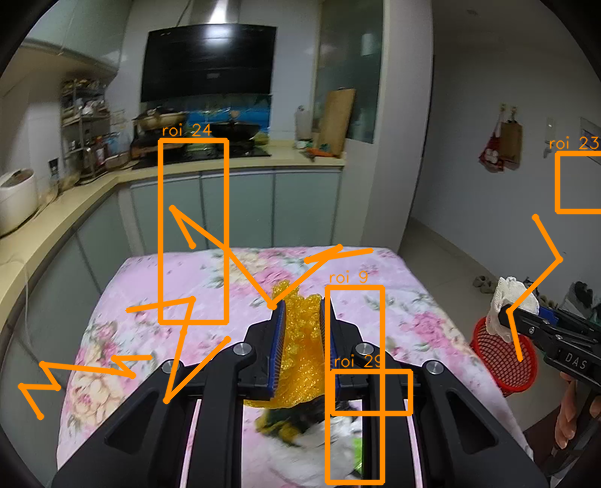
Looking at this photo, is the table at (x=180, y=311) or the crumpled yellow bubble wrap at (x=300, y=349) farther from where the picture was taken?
table
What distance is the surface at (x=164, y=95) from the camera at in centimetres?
101.2
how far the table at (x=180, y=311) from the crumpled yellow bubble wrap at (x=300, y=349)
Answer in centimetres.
30.3
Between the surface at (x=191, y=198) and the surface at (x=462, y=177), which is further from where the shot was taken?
surface at (x=462, y=177)
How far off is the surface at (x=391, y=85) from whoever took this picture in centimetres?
78.2
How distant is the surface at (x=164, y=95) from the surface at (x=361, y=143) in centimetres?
122.1
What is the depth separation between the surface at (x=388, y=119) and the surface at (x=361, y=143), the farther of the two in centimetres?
16.6
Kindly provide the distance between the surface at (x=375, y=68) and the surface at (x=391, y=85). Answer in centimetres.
12.3
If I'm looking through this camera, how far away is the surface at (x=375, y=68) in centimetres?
79.0
